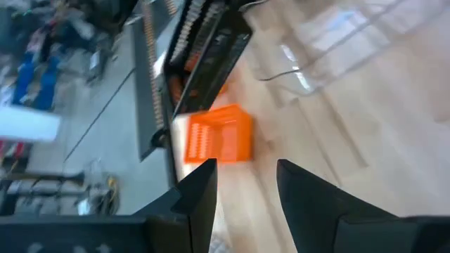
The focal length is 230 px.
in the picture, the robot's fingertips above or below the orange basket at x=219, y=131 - below
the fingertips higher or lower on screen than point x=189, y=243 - higher
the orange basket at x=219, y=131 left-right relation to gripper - left
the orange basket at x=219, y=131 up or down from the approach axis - down
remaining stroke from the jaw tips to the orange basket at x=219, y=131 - 39.2 centimetres
